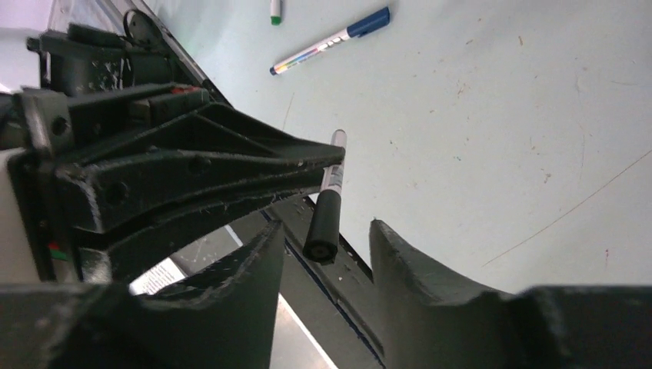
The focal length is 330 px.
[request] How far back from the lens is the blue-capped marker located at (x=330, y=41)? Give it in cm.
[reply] 32.7 centimeters
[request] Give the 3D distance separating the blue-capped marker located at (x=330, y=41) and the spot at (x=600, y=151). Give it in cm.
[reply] 24.7 centimeters
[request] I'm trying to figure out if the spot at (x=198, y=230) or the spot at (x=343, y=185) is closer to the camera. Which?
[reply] The spot at (x=198, y=230)
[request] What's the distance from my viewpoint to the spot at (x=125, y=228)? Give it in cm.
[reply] 12.1 centimeters
